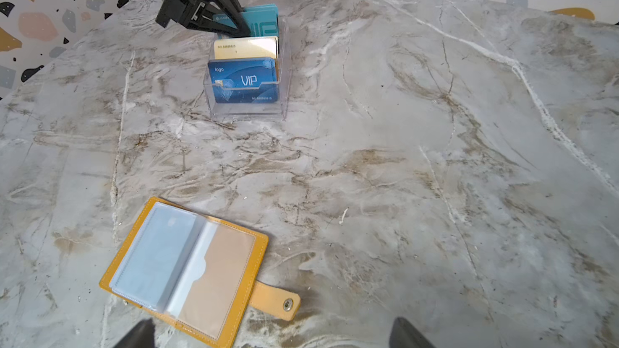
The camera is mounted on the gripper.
Suppose the image were accidentally flipped left-to-right. On which side of centre would the card holder seen at (215, 252) then be, left or right?
right

Suppose a fan blew on the card holder seen at (215, 252) from the side that faces away from the centre of the picture. Which way would it get pushed, right or left?
right

